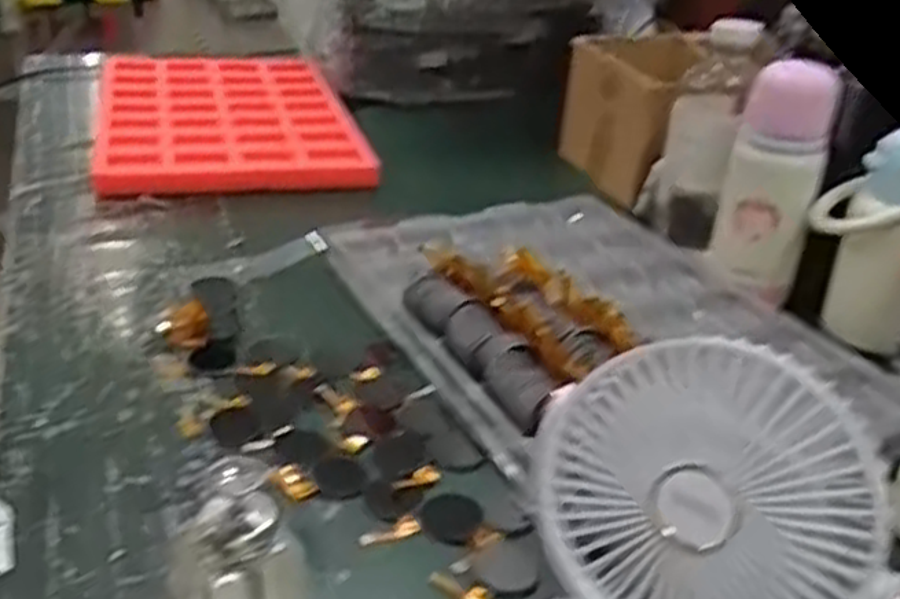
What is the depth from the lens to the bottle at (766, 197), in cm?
89.3
